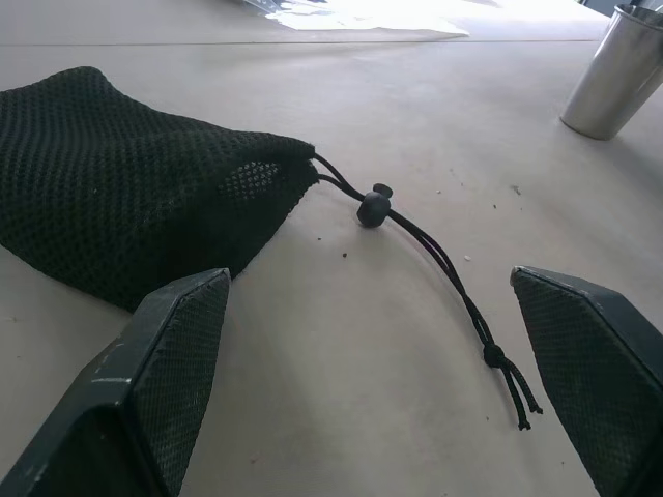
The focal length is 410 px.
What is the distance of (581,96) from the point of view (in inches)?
11.75

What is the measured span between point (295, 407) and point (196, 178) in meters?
0.073

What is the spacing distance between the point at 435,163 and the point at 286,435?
0.167 metres

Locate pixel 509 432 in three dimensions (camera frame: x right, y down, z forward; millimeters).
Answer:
(53, 55, 122)

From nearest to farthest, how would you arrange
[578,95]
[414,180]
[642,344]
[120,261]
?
[642,344] < [120,261] < [414,180] < [578,95]

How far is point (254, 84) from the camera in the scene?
0.247 m

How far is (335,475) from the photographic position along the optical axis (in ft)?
0.341

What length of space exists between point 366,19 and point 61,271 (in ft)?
1.122

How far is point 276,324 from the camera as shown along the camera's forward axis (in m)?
0.132

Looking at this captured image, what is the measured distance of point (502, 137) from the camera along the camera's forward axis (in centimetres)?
27.0

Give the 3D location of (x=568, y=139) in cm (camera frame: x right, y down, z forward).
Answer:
(17.0, -8.0, 29.1)

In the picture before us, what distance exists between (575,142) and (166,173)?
28.5cm

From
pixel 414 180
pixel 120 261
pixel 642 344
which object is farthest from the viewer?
pixel 414 180

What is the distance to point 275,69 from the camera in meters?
0.268

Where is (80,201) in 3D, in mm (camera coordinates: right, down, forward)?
(-73, -14, 118)

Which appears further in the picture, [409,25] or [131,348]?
[409,25]

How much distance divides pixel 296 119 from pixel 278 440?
171 mm

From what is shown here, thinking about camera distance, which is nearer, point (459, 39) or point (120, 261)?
point (120, 261)

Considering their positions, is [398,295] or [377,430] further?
[398,295]

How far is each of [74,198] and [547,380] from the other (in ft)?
0.434

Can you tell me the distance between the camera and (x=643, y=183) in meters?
0.264

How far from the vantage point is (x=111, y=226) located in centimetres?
11.6

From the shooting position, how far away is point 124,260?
0.114 metres
